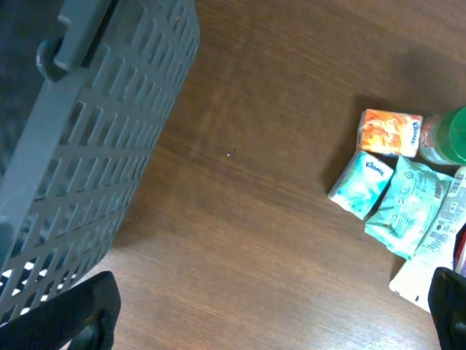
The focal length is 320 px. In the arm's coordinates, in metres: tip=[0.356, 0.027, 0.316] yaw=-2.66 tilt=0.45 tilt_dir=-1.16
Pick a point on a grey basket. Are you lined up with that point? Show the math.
Grey basket: at (49, 188)
Spot straight below the gripper: (268, 198)
Error right in the image ≈ -0.136 m
Error up in the image ≈ 0.024 m
Image right, in the arm's axes = (cos(yaw), sin(yaw)) = (cos(-2.66), sin(-2.66)) = (-0.886, -0.463)
Image up, in the arm's axes = (-sin(yaw), cos(yaw)) = (0.463, -0.886)
Move = error right × image right + error up × image up = -0.136 × (-0.886, -0.463) + 0.024 × (0.463, -0.886) = (0.132, 0.042) m
Target = tip + move = (0.356, 0.027) + (0.132, 0.042) = (0.488, 0.069) m
Distance to move = √(0.132² + 0.042²) = 0.139 m
Lined up (within 0.02 m)? 0.139 ≥ 0.02, so no
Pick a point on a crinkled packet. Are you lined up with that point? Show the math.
Crinkled packet: at (397, 225)
Spot straight below the gripper: (268, 198)
Error right in the image ≈ 0.157 m
Error up in the image ≈ -0.028 m
Image right, in the arm's axes = (cos(yaw), sin(yaw)) = (cos(-2.66), sin(-2.66)) = (-0.886, -0.463)
Image up, in the arm's axes = (-sin(yaw), cos(yaw)) = (0.463, -0.886)
Move = error right × image right + error up × image up = 0.157 × (-0.886, -0.463) + (-0.028) × (0.463, -0.886) = (-0.152, -0.048) m
Target = tip + move = (0.356, 0.027) + (-0.152, -0.048) = (0.204, -0.021) m
Distance to move = √((-0.152)² + (-0.048)²) = 0.159 m
Lined up (within 0.02 m)? 0.159 ≥ 0.02, so no
